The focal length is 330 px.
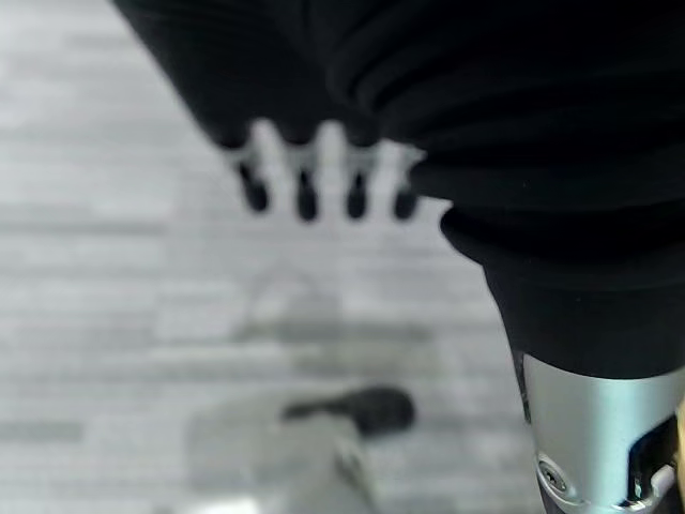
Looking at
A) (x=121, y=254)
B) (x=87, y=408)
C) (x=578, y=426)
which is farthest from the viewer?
(x=121, y=254)

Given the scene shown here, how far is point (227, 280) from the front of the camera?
53.6 cm

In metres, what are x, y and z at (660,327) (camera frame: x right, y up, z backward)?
(0.090, -0.015, -0.097)

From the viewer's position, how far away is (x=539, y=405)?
120 mm

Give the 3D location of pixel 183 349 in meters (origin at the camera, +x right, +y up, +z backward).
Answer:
(-0.251, -0.111, -0.507)

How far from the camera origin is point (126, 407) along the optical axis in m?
0.484

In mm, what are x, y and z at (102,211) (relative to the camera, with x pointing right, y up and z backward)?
(-409, 107, -555)

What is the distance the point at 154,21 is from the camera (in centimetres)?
8.1

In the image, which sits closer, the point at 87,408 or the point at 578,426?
the point at 578,426

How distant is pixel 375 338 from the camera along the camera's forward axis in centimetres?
52.7

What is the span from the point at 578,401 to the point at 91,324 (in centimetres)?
61.4

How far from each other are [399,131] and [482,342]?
0.490 m

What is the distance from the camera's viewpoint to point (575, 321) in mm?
95

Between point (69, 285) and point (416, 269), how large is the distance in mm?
550

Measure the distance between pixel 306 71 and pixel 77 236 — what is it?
61.1 centimetres

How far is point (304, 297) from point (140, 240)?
0.924ft

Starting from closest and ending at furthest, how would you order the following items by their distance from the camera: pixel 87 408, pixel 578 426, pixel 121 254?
pixel 578 426, pixel 87 408, pixel 121 254

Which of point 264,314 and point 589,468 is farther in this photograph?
point 264,314

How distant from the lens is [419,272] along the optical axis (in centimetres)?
55.8

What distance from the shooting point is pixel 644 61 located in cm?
7.5

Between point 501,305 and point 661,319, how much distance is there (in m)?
0.043

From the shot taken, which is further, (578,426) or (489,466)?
(489,466)

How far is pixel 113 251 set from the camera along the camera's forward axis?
0.539 meters
